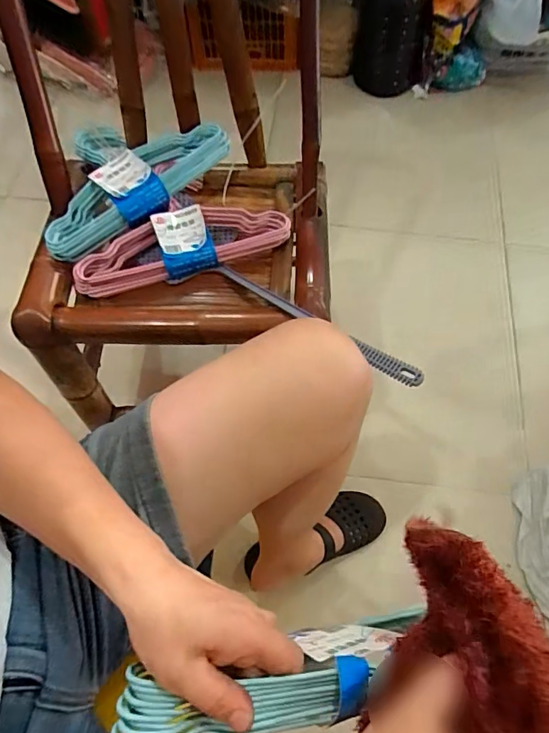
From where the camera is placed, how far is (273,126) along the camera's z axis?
4.761ft

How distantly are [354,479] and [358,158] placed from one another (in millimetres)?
881

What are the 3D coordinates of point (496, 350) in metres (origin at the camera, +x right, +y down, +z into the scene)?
(0.465, -0.031, 0.916)

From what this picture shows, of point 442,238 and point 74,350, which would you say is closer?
point 74,350

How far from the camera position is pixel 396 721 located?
0.221 m

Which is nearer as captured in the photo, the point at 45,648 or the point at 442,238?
the point at 45,648

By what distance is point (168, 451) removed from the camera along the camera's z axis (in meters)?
0.422

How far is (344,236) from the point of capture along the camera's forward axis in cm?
108.3

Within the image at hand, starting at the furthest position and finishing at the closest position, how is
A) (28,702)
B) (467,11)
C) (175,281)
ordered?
1. (467,11)
2. (175,281)
3. (28,702)

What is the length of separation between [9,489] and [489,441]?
0.788 metres

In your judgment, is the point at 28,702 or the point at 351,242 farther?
the point at 351,242

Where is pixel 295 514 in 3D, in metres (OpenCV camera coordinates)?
(0.026, 0.171, 0.511)

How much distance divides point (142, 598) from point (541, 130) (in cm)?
155.0

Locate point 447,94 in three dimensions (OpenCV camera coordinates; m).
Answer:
(0.522, -0.806, 1.367)

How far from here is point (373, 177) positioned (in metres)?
1.244

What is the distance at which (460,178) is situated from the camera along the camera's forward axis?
1.302 metres

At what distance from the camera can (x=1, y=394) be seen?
0.336m

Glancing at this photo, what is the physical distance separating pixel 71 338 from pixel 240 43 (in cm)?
44.6

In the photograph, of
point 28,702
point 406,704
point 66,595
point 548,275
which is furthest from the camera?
point 548,275

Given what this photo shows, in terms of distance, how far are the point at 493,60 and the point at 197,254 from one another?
1.246 metres

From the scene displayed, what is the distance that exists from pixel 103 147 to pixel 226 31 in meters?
0.243

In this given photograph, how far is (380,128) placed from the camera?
1241 millimetres

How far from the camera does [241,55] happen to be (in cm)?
64.2
